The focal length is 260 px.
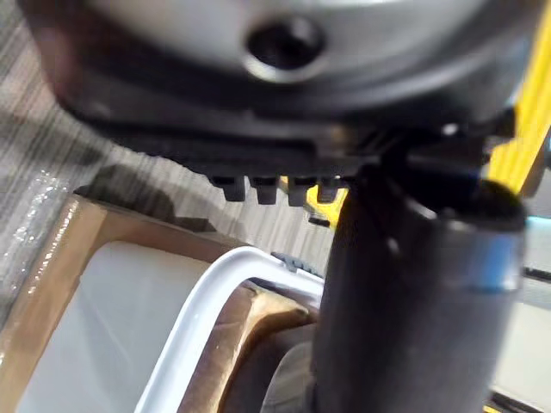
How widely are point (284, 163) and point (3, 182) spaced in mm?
684

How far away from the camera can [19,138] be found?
0.484m

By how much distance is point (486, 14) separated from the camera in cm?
3.7

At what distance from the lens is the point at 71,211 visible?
21.17 inches

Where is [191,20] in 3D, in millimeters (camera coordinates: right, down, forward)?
(-14, -29, 37)

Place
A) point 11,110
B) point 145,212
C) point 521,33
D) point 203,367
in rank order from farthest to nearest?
1. point 145,212
2. point 11,110
3. point 203,367
4. point 521,33

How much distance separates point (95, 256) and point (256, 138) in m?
0.520

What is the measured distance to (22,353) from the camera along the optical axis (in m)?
0.506

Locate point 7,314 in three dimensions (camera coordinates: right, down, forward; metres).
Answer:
(-0.586, 0.196, 0.520)

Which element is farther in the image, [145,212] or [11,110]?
[145,212]

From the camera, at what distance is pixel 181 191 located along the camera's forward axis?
78.8cm

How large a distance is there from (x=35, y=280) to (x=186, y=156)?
72.3 cm

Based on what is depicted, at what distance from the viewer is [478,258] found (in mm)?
40

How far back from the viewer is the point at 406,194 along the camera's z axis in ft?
0.146

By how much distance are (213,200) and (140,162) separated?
0.266 metres

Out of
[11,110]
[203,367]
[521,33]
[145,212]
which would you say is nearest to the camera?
[521,33]

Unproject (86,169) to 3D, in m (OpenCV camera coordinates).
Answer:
(-0.459, -0.118, 0.584)

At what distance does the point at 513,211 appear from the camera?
0.042 m

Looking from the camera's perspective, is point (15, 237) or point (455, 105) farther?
point (15, 237)

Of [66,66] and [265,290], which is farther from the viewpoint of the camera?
[265,290]

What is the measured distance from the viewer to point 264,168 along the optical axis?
0.073 meters

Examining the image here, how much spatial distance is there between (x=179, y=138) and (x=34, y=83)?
68.5 cm

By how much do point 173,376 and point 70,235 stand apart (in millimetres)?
452
